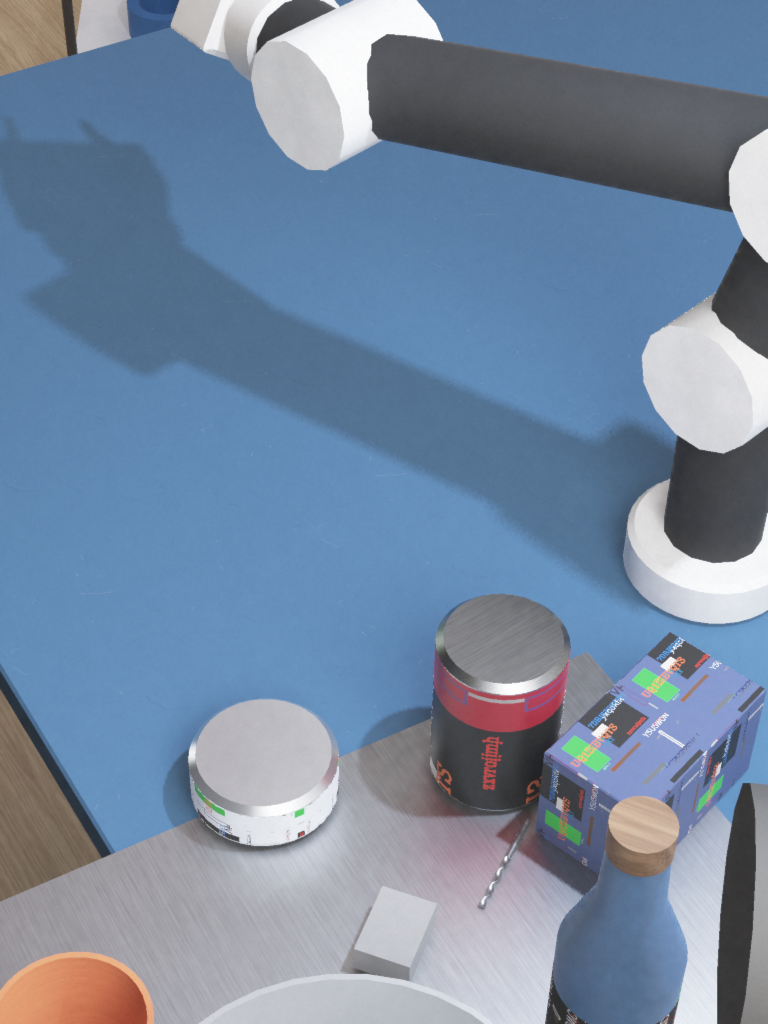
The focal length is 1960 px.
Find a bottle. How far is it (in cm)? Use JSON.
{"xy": [623, 928], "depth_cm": 85.9}
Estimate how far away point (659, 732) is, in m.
1.073
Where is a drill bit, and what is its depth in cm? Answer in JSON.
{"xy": [506, 860], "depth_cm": 109.4}
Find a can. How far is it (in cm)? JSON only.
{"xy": [264, 772], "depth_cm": 109.6}
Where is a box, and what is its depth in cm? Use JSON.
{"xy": [650, 747], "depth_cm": 106.5}
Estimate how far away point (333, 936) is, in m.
1.061
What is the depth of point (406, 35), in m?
1.155
